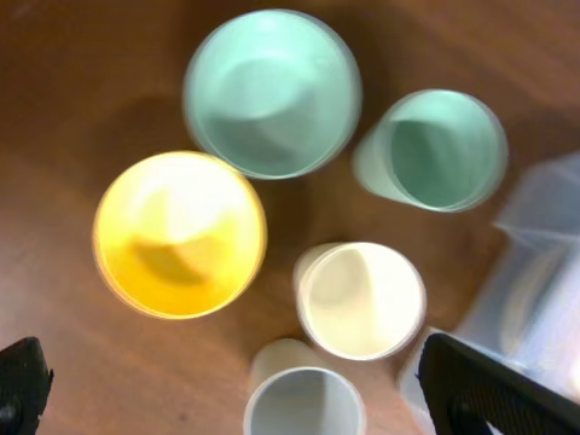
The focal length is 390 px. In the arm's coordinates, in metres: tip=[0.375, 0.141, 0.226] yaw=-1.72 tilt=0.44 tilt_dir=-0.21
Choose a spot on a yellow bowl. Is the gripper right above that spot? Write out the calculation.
Yellow bowl: at (179, 236)
Where the gripper would land: (229, 255)
Error right in the picture ≈ -0.042 m
Error up in the picture ≈ 0.015 m
Picture right, in the arm's axes = (cos(yaw), sin(yaw)) = (cos(-1.72), sin(-1.72)) = (-0.149, -0.989)
Picture up, in the arm's axes = (-sin(yaw), cos(yaw)) = (0.989, -0.149)
Move = error right × picture right + error up × picture up = -0.042 × (-0.149, -0.989) + 0.015 × (0.989, -0.149) = (0.021, 0.039) m
New position = tip + move = (0.375, 0.141) + (0.021, 0.039) = (0.396, 0.180) m
Length of the move = √(0.021² + 0.039²) = 0.044 m
Lined up (within 0.02 m)? 0.044 ≥ 0.02, so no
